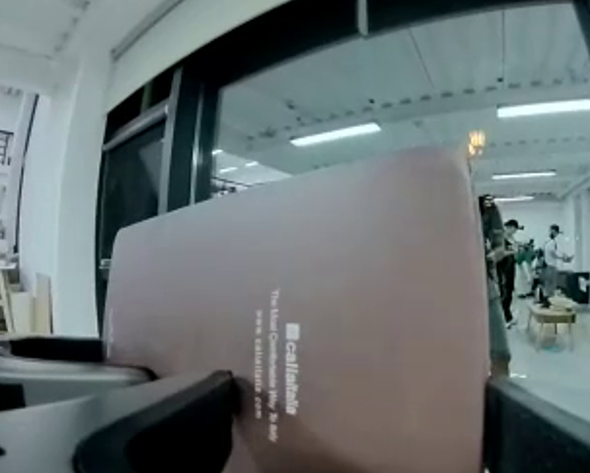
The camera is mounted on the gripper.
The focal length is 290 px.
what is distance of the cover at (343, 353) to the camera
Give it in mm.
The camera is 96 mm from the cover at (343, 353).
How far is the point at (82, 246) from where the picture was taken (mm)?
About 1732 mm from the camera.
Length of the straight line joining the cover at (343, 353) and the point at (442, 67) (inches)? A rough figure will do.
approx 117 in
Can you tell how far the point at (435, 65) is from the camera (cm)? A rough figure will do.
Maybe 224 cm.
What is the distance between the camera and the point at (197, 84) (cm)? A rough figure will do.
The depth is 135 cm.
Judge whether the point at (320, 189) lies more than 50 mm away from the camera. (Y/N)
Y
